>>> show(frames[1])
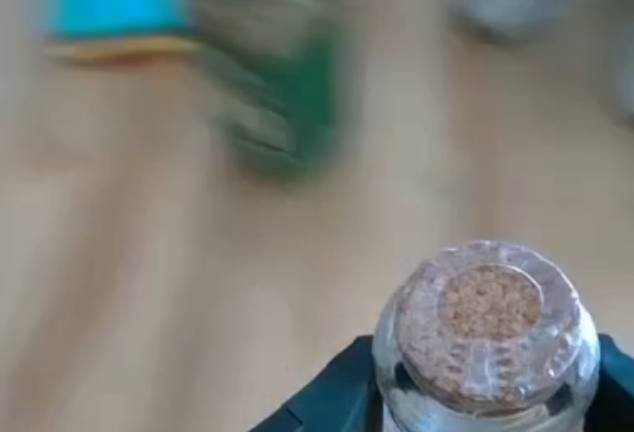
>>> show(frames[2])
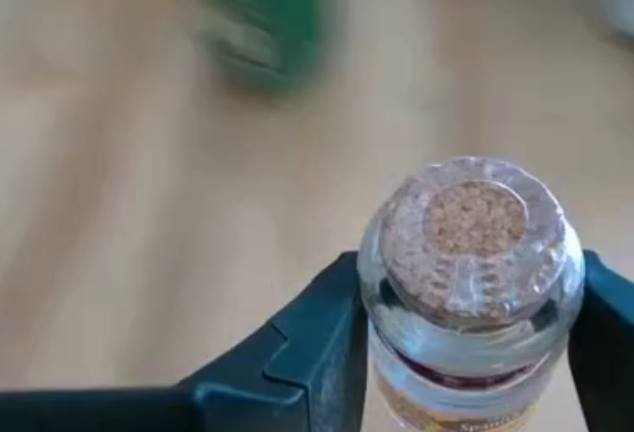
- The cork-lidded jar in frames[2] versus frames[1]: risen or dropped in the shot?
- risen
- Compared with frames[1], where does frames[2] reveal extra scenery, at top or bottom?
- bottom
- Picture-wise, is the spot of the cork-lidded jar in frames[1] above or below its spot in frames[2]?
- below
